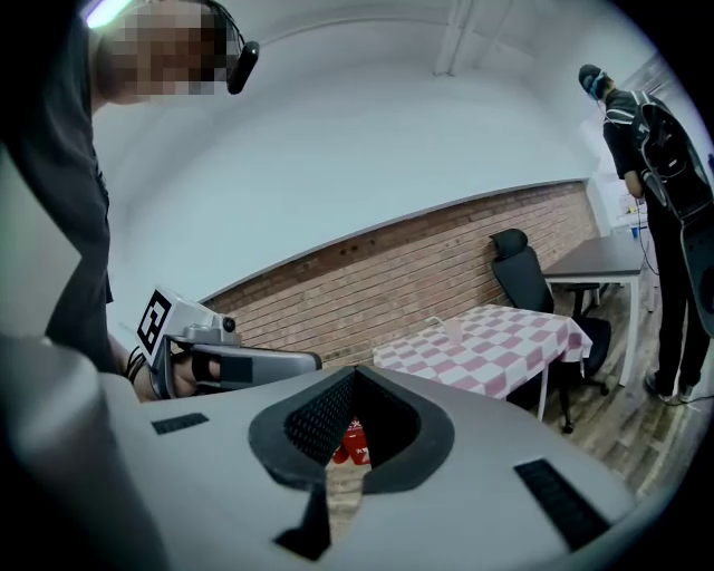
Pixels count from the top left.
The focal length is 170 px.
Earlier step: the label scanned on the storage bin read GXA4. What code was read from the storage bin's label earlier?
It was GXA4.
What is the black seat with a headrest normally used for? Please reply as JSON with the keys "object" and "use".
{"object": "office chair", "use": "sitting at a desk"}
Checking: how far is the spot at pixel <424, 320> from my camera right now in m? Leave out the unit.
0.995
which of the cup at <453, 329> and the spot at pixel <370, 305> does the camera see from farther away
spot at pixel <370, 305>
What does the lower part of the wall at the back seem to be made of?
It seems to be made of brick, or a covering that looks like brick.
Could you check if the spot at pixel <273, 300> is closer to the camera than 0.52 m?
No
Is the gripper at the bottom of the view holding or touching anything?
I can't tell for sure, but something red is visible in the gap between its jaws.
